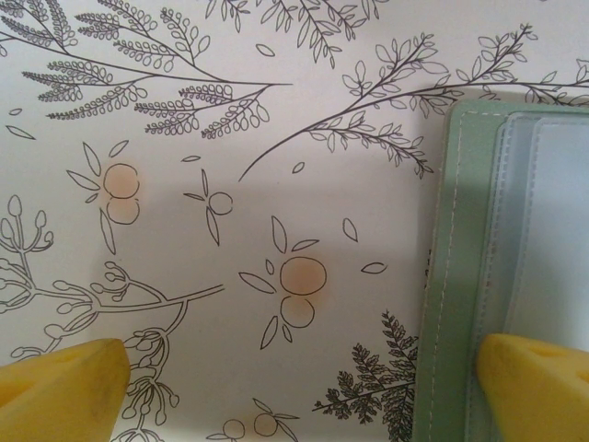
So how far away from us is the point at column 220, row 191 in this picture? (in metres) About 0.100 m
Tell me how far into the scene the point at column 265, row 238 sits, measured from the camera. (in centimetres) About 10.0 cm
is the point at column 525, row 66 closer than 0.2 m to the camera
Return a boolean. True
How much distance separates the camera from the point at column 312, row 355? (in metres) About 0.099 m
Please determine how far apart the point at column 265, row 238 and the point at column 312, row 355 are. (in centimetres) About 3.5 cm
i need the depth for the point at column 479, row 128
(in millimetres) About 85 mm
